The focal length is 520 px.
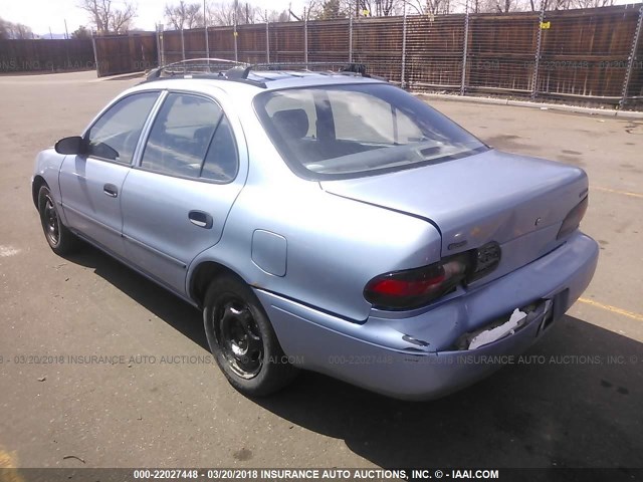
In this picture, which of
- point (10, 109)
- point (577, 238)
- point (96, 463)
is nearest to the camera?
point (96, 463)

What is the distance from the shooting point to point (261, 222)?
2.49 metres

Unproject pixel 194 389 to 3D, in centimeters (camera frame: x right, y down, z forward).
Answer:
(-73, 85, 300)

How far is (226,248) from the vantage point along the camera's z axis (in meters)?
2.66

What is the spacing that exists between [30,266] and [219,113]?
288 cm

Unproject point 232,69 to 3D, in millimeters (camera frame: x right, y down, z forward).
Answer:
(-549, -1058, 3234)

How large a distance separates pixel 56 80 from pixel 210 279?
1287 inches

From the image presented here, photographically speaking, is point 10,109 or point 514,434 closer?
point 514,434

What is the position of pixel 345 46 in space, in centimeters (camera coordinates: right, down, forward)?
(93, -764, 2059)

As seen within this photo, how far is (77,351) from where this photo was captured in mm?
3373

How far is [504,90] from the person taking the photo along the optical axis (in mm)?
16703

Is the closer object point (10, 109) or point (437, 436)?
point (437, 436)

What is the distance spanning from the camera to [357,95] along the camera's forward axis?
332cm

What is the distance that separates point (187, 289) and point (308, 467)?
1247 mm

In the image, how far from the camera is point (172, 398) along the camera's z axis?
2928 millimetres

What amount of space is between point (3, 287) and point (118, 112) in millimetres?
1789

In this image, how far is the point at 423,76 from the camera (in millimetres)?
19000

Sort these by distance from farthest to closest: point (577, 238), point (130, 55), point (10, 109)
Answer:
point (130, 55) > point (10, 109) > point (577, 238)

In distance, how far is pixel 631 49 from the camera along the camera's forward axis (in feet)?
44.4

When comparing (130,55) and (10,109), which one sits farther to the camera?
(130,55)

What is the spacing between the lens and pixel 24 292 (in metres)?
4.24

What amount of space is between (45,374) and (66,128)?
36.7ft

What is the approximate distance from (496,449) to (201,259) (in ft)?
5.80
